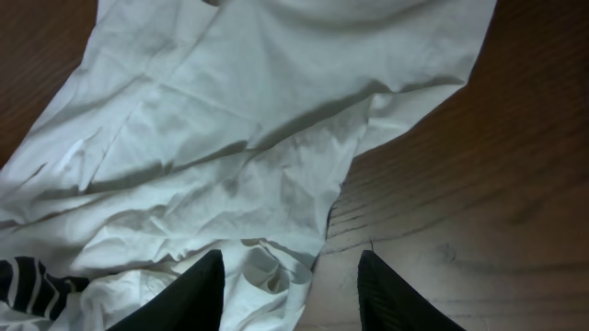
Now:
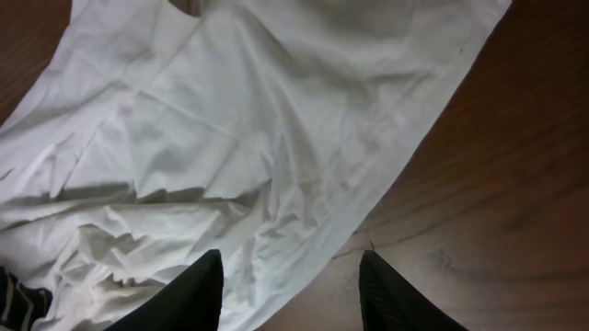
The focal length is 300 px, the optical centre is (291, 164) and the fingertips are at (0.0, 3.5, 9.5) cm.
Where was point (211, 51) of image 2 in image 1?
[229, 40]
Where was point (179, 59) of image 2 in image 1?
[199, 48]
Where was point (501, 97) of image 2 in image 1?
[504, 97]
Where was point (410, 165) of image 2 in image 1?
[418, 161]
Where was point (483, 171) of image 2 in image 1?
[489, 167]
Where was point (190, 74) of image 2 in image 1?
[210, 63]
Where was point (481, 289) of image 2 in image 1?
[486, 281]
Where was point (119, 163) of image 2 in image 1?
[144, 155]
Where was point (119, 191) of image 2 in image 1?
[144, 182]
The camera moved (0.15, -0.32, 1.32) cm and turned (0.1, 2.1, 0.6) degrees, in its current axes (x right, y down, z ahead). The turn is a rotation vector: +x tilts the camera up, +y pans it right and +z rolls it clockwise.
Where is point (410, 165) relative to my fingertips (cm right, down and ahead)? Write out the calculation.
In image 1: (418, 161)
Lens distortion: small
Without the rotation = (418, 161) rotated by (-0.1, -2.1, -0.6) degrees = (405, 160)
Shift in x = 405 - 410 = -5 px, too small to triangulate
Depth: about 19.9 cm
Right of the camera = (x - centre x) * depth / focal length = (410 - 291) * 19.9 / 300 = 7.9 cm
Down from the camera = (y - centre y) * depth / focal length = (165 - 164) * 19.9 / 300 = 0.1 cm
From the fingertips = (right, down, depth) - fingertips = (7.9, 0.1, 19.9) - (0.0, 3.5, 9.5) = (7.9, -3.4, 10.4) cm
Is that point where the fingertips would close? no
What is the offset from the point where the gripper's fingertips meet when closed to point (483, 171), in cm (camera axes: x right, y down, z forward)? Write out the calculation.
In image 1: (489, 167)
Lens distortion: small
Without the rotation = (489, 167) rotated by (-0.1, -2.1, -0.6) degrees = (474, 165)
Shift in x = 474 - 483 = -9 px, too small to triangulate
Depth: about 18.9 cm
Right of the camera = (x - centre x) * depth / focal length = (483 - 291) * 18.9 / 300 = 12.1 cm
Down from the camera = (y - centre y) * depth / focal length = (171 - 164) * 18.9 / 300 = 0.4 cm
From the fingertips = (right, down, depth) - fingertips = (12.1, 0.4, 18.9) - (0.0, 3.5, 9.5) = (12.1, -3.1, 9.4) cm
Is that point where the fingertips would close? no
